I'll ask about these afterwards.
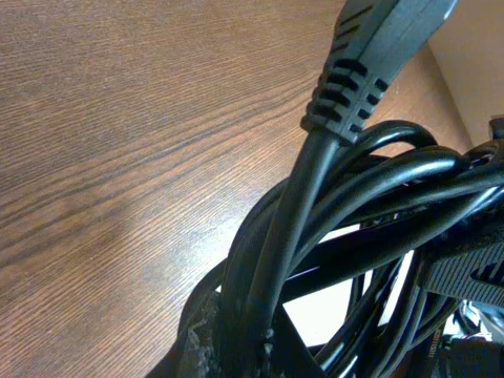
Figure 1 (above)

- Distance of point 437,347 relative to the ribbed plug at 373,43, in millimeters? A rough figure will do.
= 434
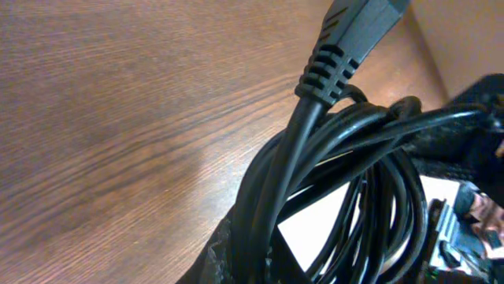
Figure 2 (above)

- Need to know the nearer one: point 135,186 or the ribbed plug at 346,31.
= ribbed plug at 346,31
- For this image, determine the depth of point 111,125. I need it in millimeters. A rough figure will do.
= 194
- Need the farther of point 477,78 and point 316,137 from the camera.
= point 477,78
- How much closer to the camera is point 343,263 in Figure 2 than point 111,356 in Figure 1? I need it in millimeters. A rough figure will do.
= 70
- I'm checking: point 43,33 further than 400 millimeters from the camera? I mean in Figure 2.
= no
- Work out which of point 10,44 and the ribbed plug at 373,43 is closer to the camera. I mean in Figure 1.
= ribbed plug at 373,43
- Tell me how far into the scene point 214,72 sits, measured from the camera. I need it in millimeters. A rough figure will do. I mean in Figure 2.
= 260
